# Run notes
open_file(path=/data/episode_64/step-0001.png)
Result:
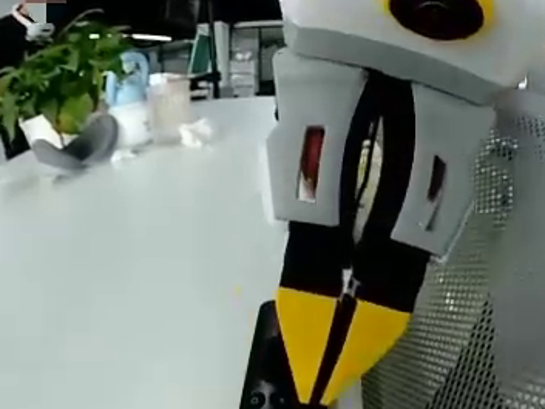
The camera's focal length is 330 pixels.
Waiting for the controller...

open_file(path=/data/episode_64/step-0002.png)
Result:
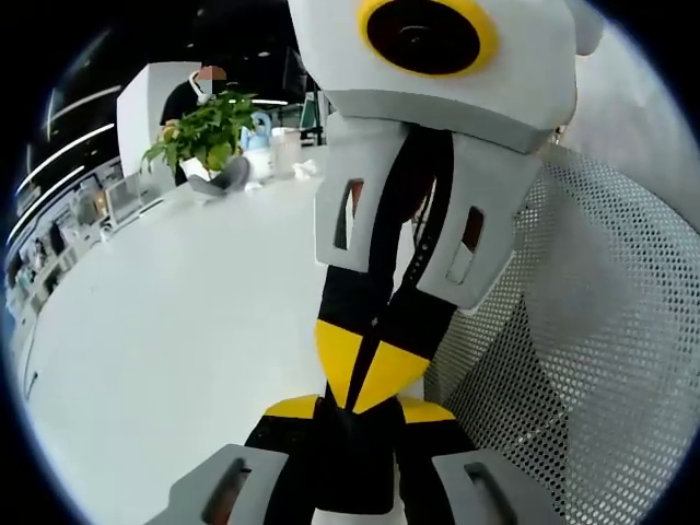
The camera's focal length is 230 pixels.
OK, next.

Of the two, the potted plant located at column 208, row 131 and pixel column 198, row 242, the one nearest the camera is pixel column 198, row 242.
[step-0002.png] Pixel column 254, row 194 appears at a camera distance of 46.5 centimeters.
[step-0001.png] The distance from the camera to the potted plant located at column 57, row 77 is 50.1 centimeters.
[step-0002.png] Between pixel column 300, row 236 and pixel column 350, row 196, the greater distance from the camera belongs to pixel column 300, row 236.
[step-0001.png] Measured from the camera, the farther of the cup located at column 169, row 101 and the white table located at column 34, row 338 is the cup.
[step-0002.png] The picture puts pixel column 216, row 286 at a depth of 21.3 centimeters.
